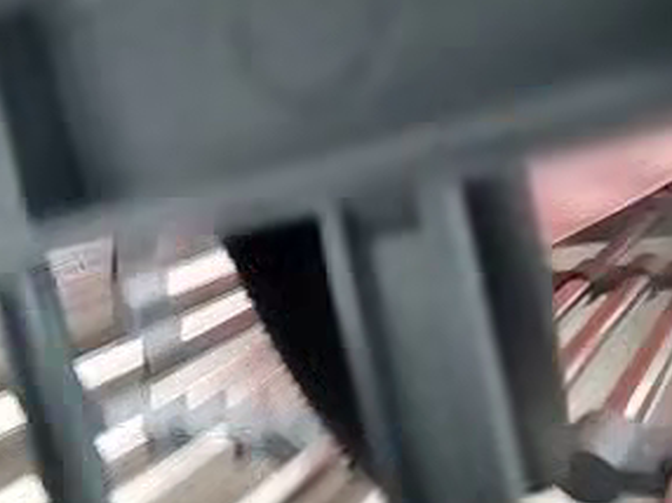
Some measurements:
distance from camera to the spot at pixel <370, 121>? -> Around 63mm.
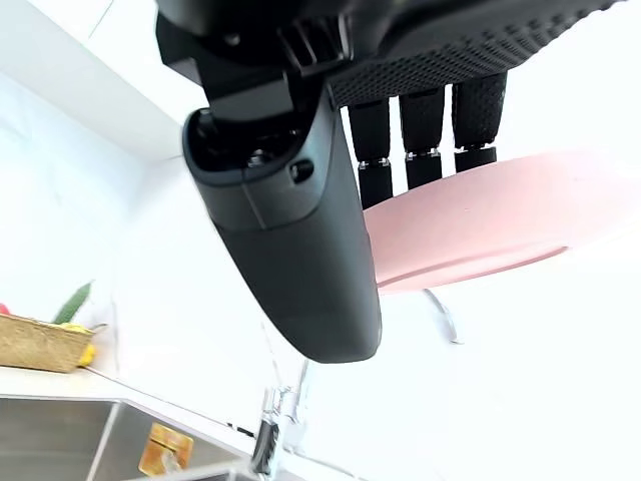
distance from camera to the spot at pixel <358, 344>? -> Around 90mm.
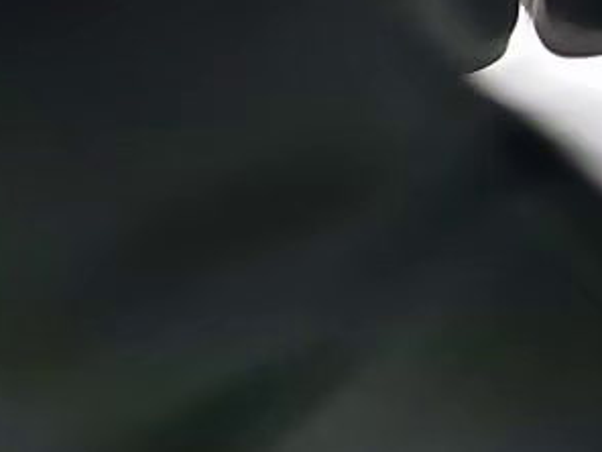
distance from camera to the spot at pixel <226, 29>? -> Around 76mm.
